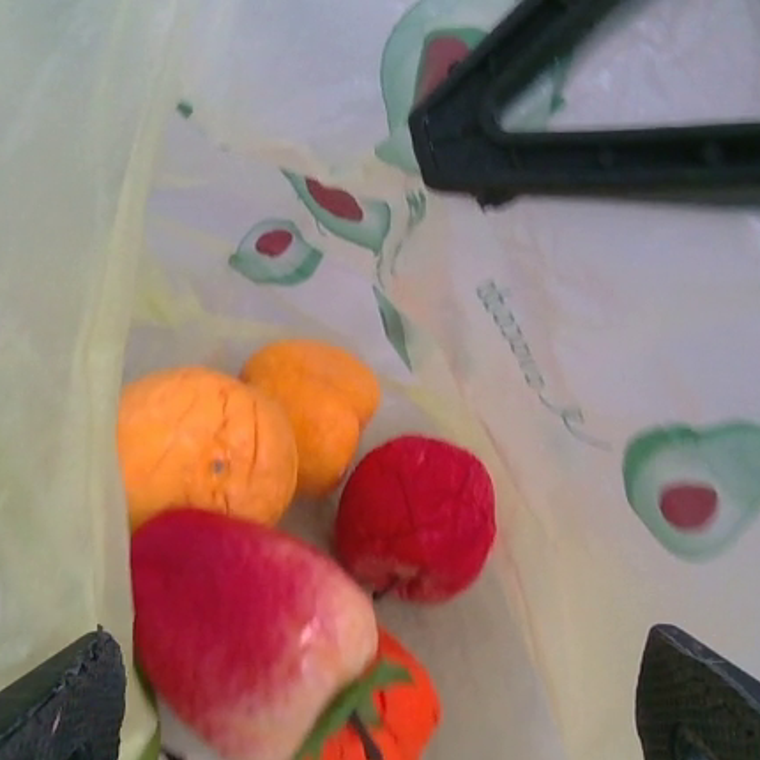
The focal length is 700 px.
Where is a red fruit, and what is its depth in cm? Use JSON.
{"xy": [412, 516], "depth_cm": 25.2}
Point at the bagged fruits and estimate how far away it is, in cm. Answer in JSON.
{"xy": [207, 446], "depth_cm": 21.2}
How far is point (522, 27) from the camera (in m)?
0.12
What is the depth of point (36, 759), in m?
0.07
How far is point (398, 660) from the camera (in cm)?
21.7
